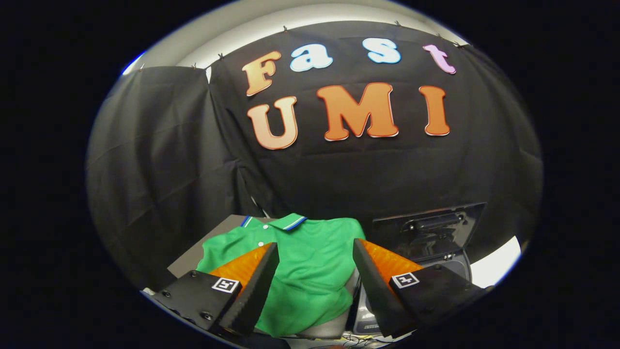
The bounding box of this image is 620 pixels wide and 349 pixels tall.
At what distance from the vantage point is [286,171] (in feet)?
2.94

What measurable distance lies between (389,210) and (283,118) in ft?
2.78

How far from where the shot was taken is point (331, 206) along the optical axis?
91.7cm

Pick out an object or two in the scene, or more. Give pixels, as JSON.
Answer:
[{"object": "green polo shirt", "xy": [310, 261]}, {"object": "grey tabletop", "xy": [186, 259]}, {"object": "small dark washing machine", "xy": [445, 264]}]

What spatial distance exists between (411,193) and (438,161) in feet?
0.88

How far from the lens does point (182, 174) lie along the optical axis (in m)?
0.59

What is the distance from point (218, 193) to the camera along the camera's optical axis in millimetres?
800

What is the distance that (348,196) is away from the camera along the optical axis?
86.3 centimetres

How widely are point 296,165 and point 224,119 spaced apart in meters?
0.60

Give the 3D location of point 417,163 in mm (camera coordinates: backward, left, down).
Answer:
(-696, -550, -86)

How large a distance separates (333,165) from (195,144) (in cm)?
79.6

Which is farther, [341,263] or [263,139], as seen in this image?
[263,139]

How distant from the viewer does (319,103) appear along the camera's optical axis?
698mm

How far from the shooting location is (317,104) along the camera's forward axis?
0.70 m

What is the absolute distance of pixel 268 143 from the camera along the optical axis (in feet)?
2.77

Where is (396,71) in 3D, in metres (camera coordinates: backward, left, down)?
(-0.529, -0.426, -0.629)

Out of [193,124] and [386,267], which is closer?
[386,267]

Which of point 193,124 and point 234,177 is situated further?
point 234,177
